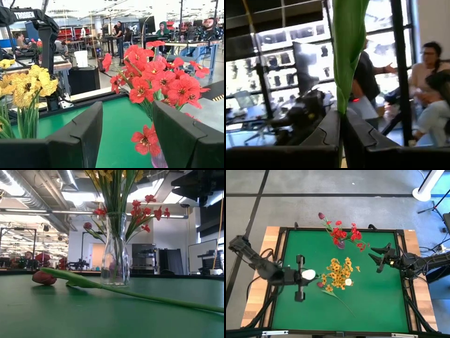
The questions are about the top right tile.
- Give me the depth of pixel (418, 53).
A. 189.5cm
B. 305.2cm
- B.
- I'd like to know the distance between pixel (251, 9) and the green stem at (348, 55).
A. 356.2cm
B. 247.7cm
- A.
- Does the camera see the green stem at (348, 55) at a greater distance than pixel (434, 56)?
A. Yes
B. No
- B.
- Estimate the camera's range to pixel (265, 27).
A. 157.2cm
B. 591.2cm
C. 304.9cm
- C.
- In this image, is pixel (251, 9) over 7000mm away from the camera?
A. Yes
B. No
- B.
